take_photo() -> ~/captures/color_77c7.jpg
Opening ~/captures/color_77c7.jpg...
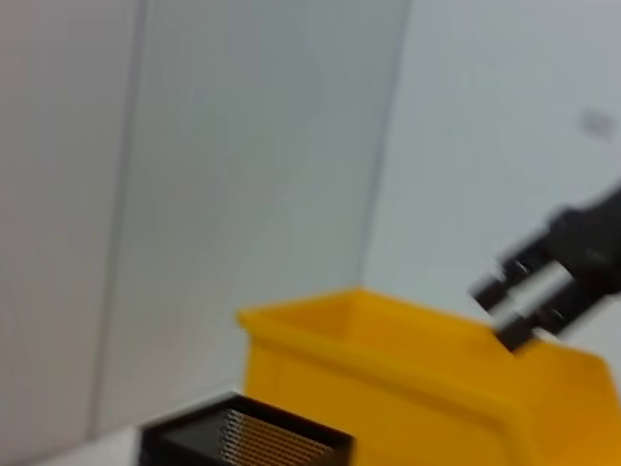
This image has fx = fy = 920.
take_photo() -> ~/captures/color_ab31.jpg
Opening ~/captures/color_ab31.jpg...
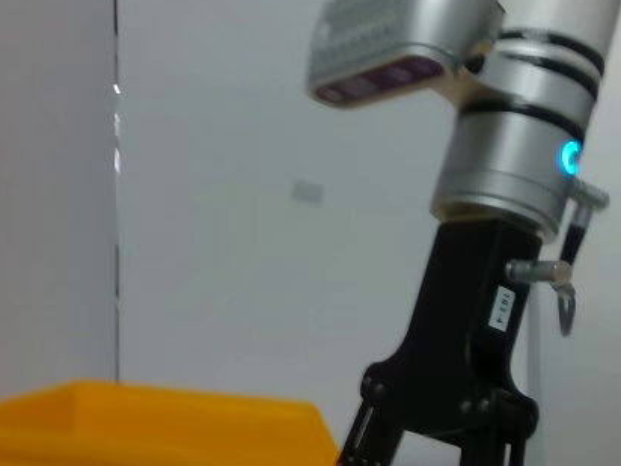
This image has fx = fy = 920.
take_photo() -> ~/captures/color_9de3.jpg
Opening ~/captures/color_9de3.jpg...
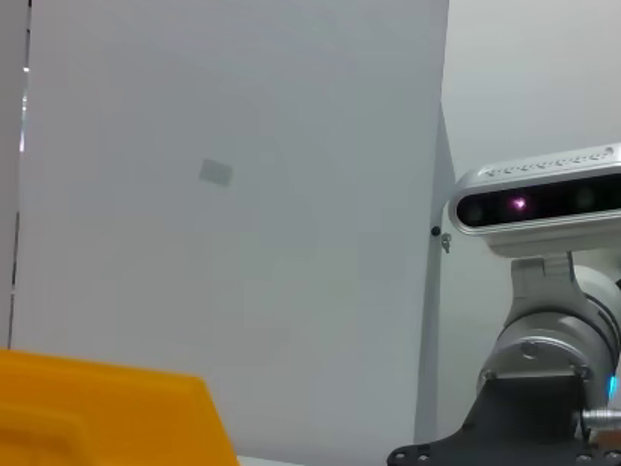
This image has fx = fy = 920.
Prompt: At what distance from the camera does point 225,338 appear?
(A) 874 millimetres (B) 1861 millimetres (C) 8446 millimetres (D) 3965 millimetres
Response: A

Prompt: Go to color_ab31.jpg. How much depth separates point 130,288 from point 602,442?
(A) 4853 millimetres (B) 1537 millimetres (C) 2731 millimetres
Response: B

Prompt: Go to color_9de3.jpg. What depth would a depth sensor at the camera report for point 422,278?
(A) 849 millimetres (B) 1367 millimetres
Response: A

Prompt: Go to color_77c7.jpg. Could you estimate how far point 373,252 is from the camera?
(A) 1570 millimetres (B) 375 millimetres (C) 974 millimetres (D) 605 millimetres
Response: C

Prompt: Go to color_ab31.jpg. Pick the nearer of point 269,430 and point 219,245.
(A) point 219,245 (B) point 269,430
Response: B

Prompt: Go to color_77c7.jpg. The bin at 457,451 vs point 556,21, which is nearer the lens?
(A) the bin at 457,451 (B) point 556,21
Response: A

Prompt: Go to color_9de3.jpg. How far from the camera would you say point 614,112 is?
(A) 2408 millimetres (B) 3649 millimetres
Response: A

